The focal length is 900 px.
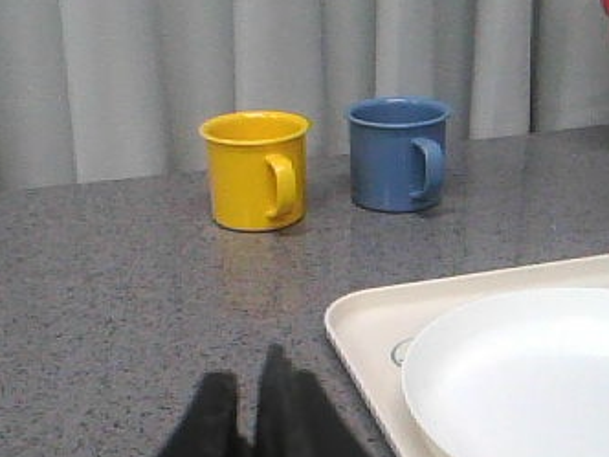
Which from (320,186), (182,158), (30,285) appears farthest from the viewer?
(182,158)

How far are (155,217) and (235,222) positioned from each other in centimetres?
7.0

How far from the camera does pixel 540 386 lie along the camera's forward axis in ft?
1.430

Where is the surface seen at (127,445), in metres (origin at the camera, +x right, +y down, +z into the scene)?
(-0.080, 0.098, 0.402)

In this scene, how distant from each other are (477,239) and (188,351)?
22.9 centimetres

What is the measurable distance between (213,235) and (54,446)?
0.252 m

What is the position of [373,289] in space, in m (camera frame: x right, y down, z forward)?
(0.039, 0.034, 0.511)

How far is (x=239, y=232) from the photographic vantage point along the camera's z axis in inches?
25.06

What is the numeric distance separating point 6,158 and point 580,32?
1.671ft

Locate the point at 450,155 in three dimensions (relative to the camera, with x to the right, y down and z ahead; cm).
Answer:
(12.6, -6.4, 78.6)

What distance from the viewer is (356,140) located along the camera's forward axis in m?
0.669

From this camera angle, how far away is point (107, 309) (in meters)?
0.530

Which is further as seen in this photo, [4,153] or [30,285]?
[4,153]

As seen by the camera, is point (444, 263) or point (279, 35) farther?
point (279, 35)

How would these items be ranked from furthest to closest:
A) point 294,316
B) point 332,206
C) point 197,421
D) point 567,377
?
point 332,206 > point 294,316 > point 567,377 > point 197,421

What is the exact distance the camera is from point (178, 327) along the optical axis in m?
0.505

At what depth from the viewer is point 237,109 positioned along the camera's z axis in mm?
773

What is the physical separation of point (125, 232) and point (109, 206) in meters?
0.058

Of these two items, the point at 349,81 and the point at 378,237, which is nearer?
the point at 378,237

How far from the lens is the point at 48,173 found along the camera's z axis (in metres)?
0.748

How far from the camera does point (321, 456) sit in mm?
94

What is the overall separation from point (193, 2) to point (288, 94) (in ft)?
0.361

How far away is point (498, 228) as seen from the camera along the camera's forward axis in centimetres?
62.9
